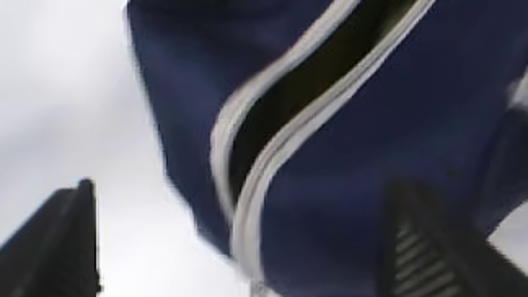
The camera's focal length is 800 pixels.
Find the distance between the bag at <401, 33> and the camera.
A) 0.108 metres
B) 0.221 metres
B) 0.221 metres
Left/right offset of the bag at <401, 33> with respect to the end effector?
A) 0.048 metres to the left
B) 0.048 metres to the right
B) 0.048 metres to the right
